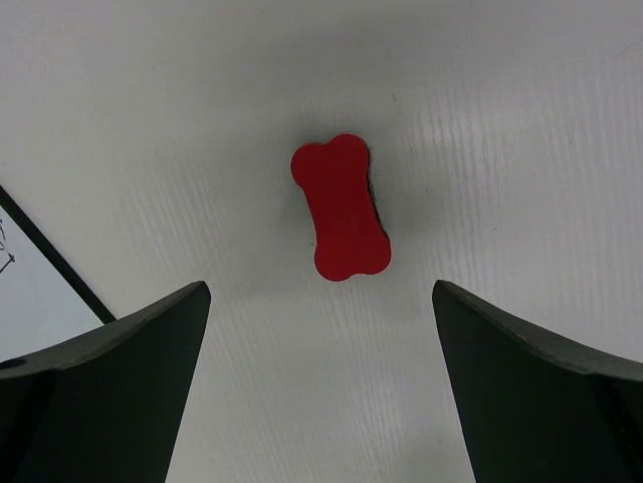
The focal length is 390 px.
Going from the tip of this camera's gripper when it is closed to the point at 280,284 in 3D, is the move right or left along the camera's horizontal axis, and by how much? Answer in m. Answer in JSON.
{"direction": "left", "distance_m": 0.023}

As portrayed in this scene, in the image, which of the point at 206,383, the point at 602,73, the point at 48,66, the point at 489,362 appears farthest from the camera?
the point at 206,383

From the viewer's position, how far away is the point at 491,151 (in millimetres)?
193

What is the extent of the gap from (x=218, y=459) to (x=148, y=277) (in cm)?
14.1

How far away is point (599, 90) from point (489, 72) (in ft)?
0.165

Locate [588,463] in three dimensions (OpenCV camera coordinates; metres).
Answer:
(0.046, 0.038, 0.067)

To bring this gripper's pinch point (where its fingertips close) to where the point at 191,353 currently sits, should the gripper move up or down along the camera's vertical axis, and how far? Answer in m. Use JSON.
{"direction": "down", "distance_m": 0.019}

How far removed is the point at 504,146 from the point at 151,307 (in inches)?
6.84

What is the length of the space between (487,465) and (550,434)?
0.036 metres

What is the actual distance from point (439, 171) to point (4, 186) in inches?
10.01

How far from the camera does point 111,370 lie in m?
0.084

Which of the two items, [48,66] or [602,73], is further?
[48,66]

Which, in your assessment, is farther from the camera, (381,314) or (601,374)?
(381,314)

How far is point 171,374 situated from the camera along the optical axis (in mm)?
116

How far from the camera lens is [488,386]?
103mm

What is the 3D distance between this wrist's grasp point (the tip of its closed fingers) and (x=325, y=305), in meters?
0.082

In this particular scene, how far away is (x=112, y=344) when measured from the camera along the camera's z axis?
0.088 metres

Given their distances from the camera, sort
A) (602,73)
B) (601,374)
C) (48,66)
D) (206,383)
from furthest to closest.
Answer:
(206,383), (48,66), (602,73), (601,374)

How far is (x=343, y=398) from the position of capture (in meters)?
0.247

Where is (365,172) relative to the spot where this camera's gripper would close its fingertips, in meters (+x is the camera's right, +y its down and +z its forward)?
(0.022, -0.053, 0.039)

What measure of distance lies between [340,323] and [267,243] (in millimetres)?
64

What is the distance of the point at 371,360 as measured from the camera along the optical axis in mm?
236

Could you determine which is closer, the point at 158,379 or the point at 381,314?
the point at 158,379

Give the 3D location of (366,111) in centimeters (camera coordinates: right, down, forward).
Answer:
(2.2, -6.8, 19.5)

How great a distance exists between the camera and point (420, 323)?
0.225 metres

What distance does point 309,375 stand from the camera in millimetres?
245

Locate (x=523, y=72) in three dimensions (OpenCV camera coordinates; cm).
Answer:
(9.4, -8.1, 18.2)
